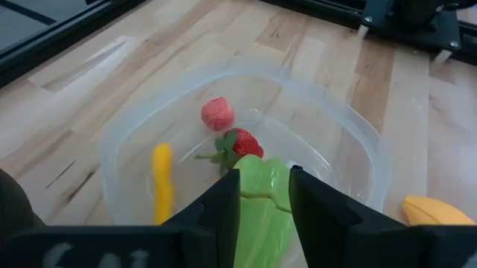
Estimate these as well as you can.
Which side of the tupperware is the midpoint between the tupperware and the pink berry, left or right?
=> left
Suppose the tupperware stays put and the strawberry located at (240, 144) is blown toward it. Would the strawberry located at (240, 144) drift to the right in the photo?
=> yes
